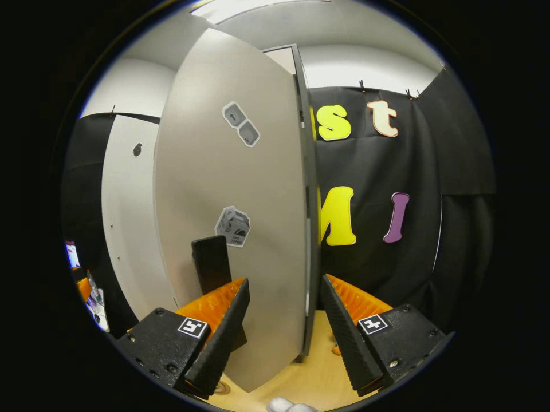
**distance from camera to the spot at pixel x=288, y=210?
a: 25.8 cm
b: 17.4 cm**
a

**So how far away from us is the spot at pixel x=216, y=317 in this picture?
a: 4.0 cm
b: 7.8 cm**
b

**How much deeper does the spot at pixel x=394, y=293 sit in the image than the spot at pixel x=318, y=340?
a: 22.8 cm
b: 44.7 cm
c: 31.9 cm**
a

